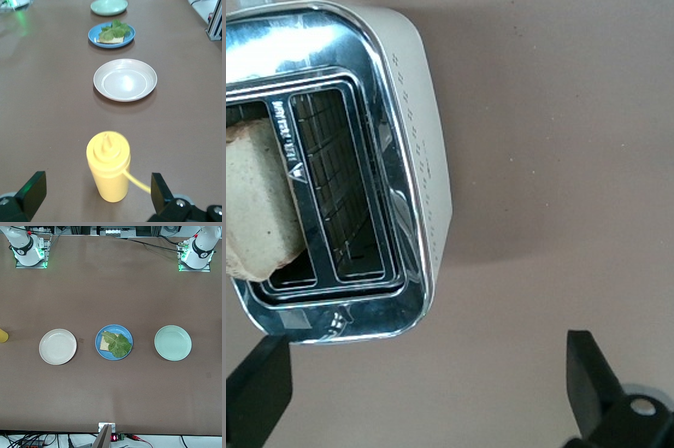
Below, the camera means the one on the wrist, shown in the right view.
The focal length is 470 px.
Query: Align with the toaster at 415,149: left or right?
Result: Left, no doubt.
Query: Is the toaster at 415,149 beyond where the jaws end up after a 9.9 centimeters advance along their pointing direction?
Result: yes
